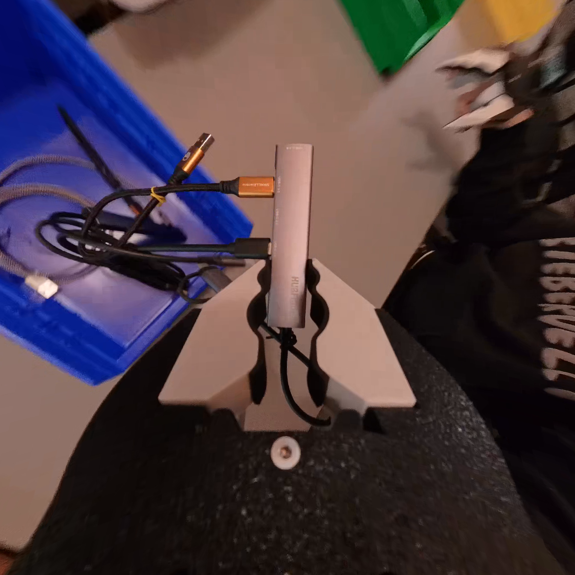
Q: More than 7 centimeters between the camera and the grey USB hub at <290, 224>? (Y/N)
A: Y
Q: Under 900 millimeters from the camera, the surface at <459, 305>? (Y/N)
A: Y
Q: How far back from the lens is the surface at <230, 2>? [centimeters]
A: ~35.9 centimeters
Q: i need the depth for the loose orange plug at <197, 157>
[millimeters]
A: ~157 millimeters
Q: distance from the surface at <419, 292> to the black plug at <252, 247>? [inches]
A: ~19.3 inches
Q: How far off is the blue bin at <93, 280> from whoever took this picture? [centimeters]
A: ~28.8 centimeters
